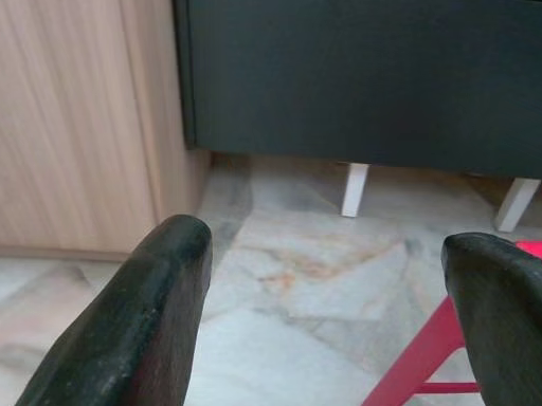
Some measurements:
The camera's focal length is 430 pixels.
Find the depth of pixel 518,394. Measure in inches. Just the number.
2.7
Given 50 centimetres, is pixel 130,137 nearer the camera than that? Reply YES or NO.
NO
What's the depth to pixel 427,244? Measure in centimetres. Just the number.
97.7
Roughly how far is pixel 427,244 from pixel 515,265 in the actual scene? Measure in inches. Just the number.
37.8
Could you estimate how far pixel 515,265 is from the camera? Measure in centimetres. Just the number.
7.5
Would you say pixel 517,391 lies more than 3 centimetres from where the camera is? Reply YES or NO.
YES
